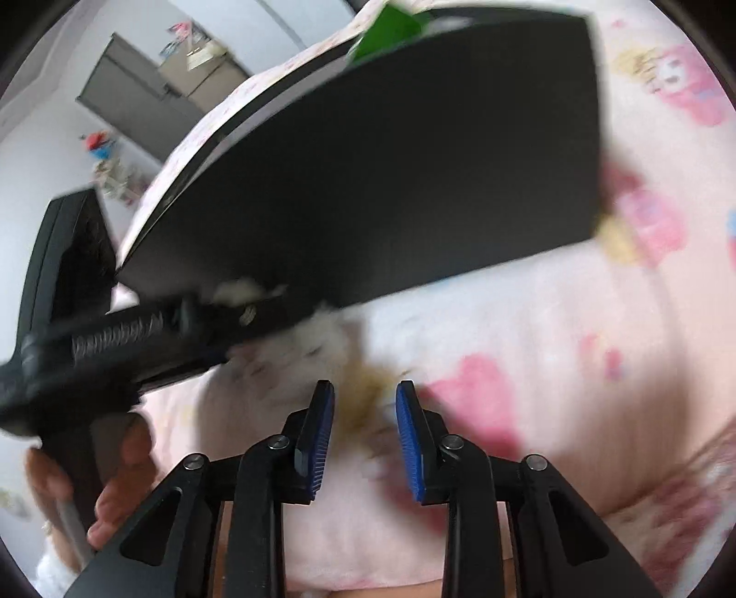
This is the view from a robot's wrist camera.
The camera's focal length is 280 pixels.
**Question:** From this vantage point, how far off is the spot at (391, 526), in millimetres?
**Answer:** 87 millimetres

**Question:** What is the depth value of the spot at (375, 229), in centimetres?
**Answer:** 9.9 centimetres

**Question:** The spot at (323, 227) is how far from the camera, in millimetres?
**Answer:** 98 millimetres

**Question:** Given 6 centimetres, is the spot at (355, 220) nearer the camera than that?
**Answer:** no

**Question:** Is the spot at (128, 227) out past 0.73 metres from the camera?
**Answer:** yes

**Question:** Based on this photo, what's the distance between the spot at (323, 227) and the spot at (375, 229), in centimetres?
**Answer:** 1.9 centimetres

